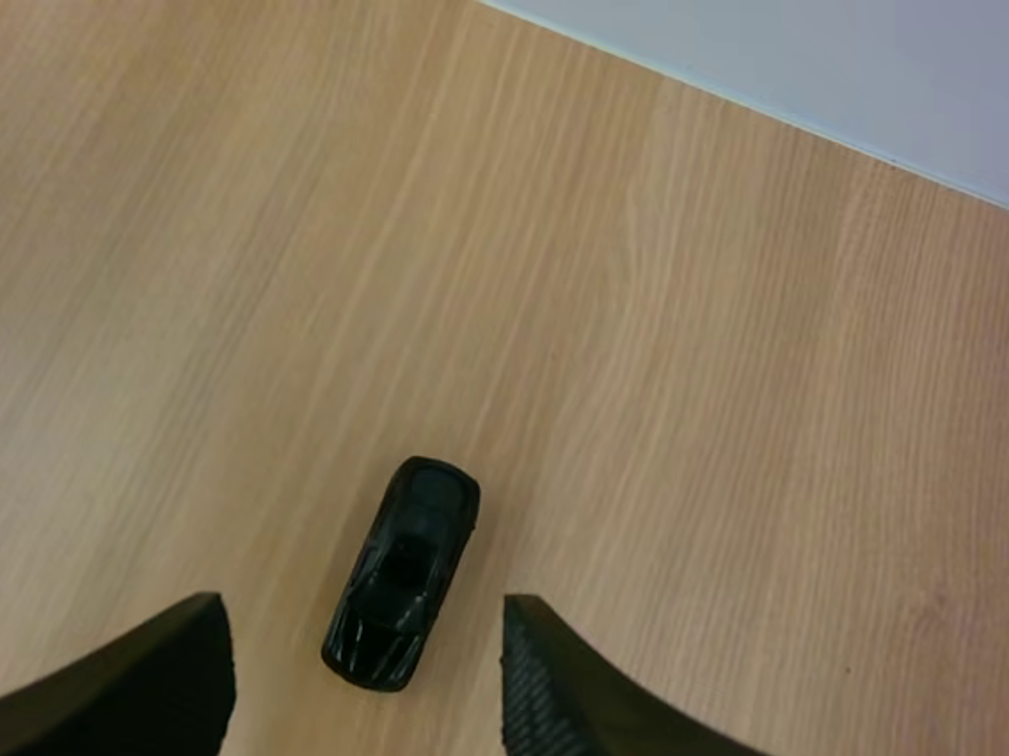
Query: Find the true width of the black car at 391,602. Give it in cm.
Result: Roughly 2.7cm.
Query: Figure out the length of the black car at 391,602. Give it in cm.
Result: Roughly 6.7cm.
